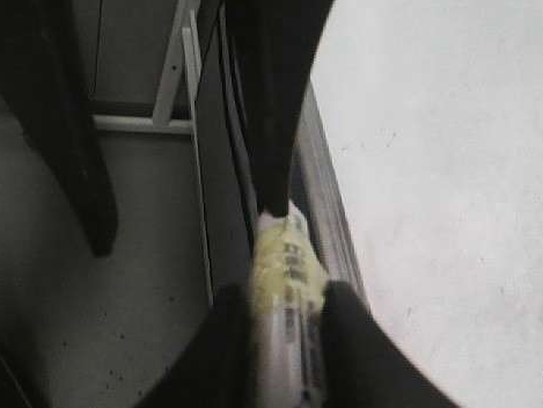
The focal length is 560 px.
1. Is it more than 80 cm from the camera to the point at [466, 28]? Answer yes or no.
no
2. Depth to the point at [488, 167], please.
29.9 cm
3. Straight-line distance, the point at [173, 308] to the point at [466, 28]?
95.4 cm
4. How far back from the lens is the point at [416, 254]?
30.2 cm
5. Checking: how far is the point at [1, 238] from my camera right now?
124.4 cm
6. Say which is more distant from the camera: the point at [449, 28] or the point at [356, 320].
the point at [449, 28]
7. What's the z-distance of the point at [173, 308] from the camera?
117.6 cm
